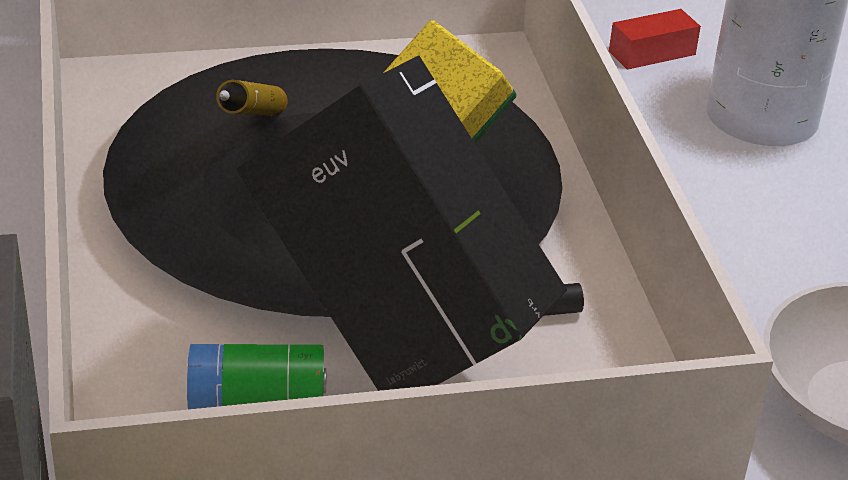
line length the block at 654,38 to the marker at 251,98: 28.6 cm
the block at 654,38 z-depth: 100.5 cm
true distance the spot at 211,425 to the box at 404,231: 12.1 cm
